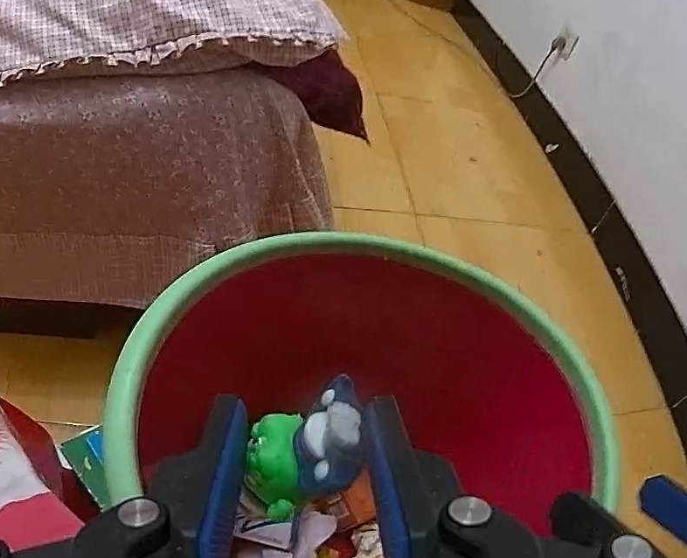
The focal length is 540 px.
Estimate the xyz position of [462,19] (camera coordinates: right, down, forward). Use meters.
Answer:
(0.500, -1.057, 1.989)

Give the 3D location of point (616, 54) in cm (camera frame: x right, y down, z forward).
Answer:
(70.7, -56.8, 116.6)

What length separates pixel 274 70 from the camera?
55.4cm

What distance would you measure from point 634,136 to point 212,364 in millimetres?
1212

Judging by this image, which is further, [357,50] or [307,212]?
[357,50]

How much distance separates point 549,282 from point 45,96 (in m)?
1.02

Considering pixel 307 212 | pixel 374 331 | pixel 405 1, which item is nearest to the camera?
pixel 374 331

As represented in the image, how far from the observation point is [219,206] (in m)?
0.59

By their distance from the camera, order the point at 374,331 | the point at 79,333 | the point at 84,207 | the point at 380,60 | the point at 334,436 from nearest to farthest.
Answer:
the point at 334,436
the point at 374,331
the point at 84,207
the point at 79,333
the point at 380,60

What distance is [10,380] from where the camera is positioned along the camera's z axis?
0.70m

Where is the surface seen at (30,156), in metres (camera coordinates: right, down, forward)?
(-0.333, -0.132, 0.494)

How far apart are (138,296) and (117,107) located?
25.9 centimetres

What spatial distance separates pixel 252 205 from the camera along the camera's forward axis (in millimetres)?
609

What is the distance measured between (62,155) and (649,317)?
1153mm

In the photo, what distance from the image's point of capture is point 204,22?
1.581 ft

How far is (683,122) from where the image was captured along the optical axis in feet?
3.21

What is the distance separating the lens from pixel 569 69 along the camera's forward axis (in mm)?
1362

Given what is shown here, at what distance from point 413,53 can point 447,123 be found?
0.43 metres

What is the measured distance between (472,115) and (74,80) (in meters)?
1.27

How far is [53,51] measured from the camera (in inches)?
18.19

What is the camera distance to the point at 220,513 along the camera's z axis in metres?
0.08

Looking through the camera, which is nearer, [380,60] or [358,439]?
[358,439]

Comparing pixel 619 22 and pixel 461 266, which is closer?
pixel 461 266
